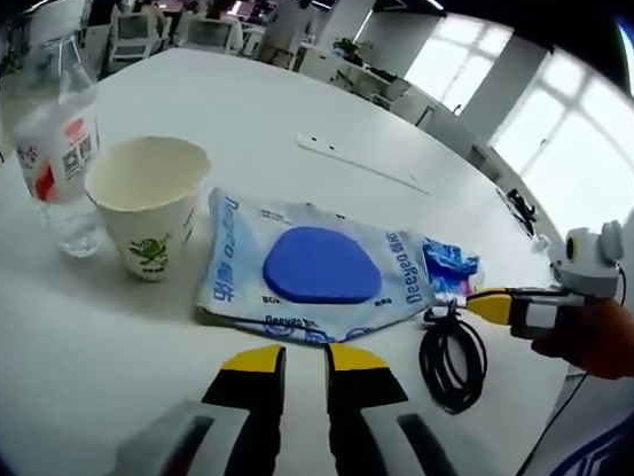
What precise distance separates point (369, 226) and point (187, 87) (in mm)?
426

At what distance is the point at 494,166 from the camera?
1.867m

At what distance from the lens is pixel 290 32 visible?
1.782m

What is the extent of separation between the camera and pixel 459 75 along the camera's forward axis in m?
2.468

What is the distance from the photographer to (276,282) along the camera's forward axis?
174mm

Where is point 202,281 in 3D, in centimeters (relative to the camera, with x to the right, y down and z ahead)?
(-8.4, 3.2, 16.2)

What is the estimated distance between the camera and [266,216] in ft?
0.689

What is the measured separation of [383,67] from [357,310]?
5384mm

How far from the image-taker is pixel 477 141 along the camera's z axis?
2.220m

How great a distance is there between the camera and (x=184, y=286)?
153mm

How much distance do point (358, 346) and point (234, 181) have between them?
0.202m

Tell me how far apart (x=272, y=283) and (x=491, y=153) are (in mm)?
2914

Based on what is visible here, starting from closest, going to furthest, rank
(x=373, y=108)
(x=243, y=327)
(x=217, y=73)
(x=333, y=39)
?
(x=243, y=327) < (x=217, y=73) < (x=373, y=108) < (x=333, y=39)

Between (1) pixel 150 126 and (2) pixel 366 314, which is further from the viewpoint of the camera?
(1) pixel 150 126

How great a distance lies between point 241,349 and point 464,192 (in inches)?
29.07

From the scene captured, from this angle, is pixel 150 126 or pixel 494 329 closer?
pixel 150 126

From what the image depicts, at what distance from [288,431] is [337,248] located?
160 mm

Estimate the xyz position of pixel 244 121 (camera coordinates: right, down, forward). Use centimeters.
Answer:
(-11.2, -18.5, 33.9)

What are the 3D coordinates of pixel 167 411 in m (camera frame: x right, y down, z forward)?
(-0.087, 0.104, 0.096)

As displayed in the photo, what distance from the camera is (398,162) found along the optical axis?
1.611 feet

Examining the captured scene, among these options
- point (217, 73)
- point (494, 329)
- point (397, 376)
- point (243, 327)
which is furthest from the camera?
point (217, 73)

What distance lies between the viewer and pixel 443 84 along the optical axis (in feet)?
9.092
